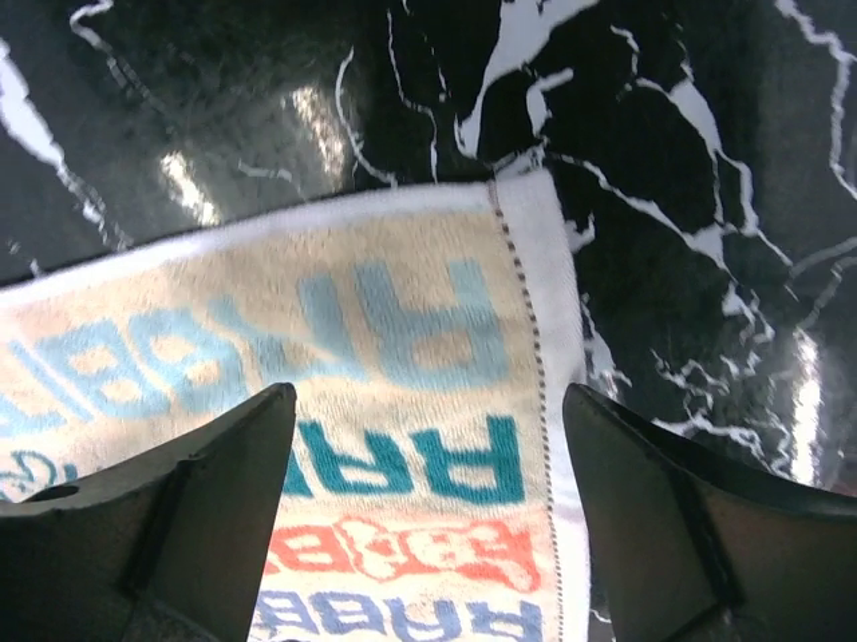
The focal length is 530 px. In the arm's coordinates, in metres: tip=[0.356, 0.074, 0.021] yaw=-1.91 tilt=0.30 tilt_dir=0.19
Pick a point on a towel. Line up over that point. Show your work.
Towel: pixel (415, 310)
Going straight down, the gripper lands at: (433, 371)
Offset right in the picture ≈ -0.005 m
Offset up in the picture ≈ 0.020 m
Picture right, in the arm's axes = (cos(yaw), sin(yaw)) = (cos(-1.91), sin(-1.91)) = (-0.333, -0.943)
Picture up, in the arm's axes = (-sin(yaw), cos(yaw)) = (0.943, -0.333)
Move = offset right * picture right + offset up * picture up = -0.005 * (-0.333, -0.943) + 0.020 * (0.943, -0.333) = (0.021, -0.002) m
New position = tip + move = (0.356, 0.074) + (0.021, -0.002) = (0.377, 0.072) m
Length of the move = sqrt(0.021^2 + (-0.002)^2) = 0.021 m
Lined up before the move (within 0.02 m)? 0.021 >= 0.02, so no
